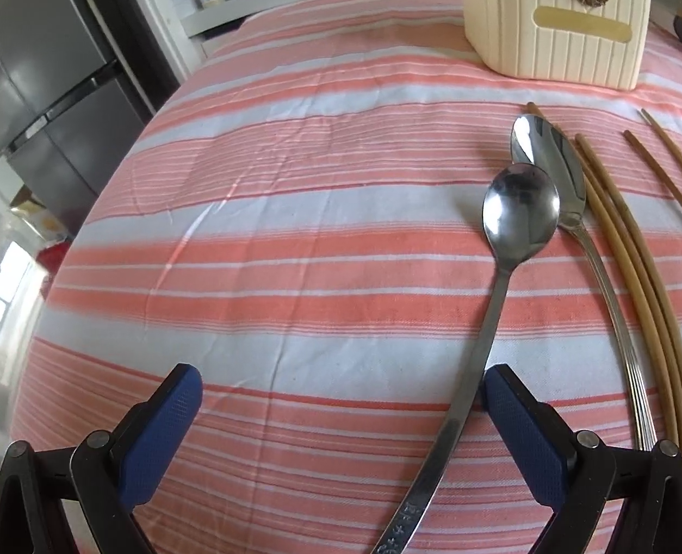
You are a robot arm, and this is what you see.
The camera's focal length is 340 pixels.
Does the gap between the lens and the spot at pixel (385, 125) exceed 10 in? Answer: Nope.
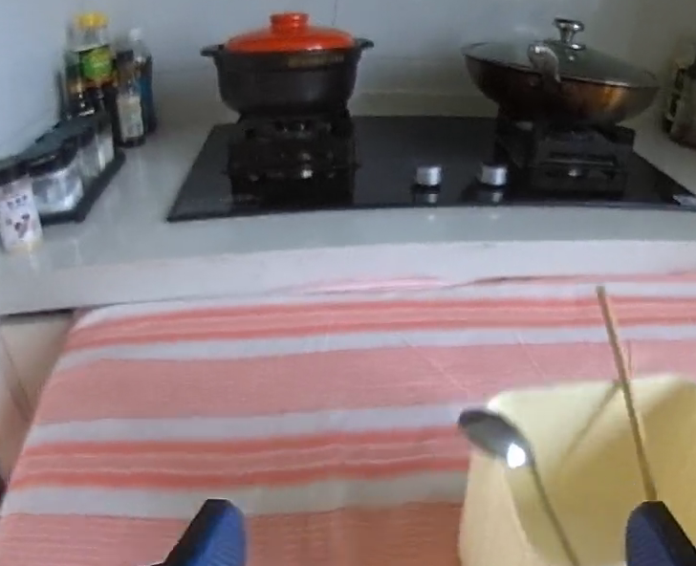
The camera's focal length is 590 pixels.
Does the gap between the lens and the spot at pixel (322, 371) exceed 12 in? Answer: Yep.
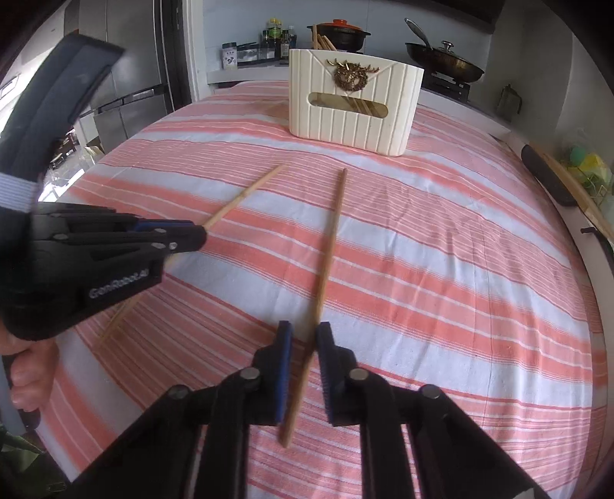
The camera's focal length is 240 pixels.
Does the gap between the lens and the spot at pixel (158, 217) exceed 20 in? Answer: Nope.
